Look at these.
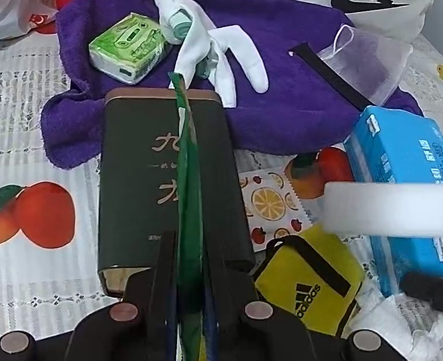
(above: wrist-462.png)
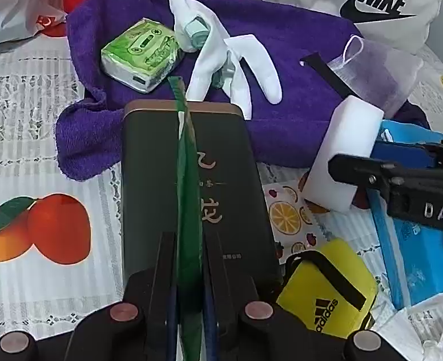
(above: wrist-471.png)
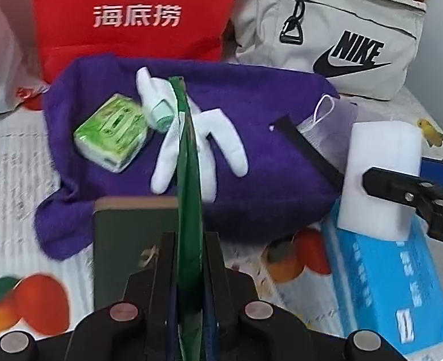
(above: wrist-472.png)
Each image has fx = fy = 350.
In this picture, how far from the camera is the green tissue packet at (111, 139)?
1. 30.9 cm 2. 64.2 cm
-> 1
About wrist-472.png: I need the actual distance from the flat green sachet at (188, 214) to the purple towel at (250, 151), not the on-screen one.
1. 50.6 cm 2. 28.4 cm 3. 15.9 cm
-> 2
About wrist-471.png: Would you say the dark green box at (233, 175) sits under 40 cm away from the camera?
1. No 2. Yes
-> 2
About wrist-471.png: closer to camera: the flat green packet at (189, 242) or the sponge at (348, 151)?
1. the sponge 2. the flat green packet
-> 2
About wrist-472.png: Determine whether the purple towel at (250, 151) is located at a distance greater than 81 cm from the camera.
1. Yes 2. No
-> 2
